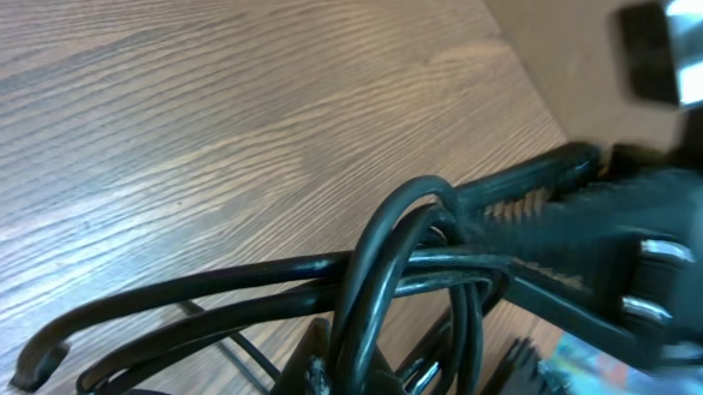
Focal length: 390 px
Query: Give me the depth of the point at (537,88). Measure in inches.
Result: around 28.7 in
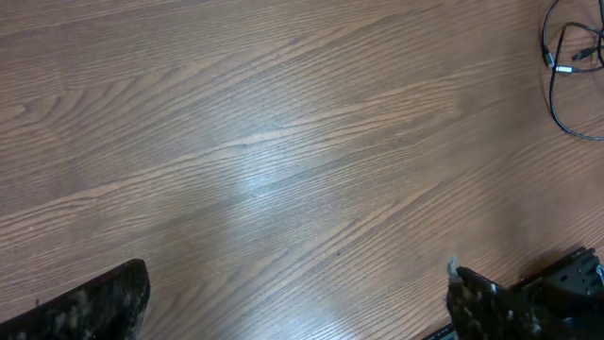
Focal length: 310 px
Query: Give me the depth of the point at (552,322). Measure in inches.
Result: around 2.4 in
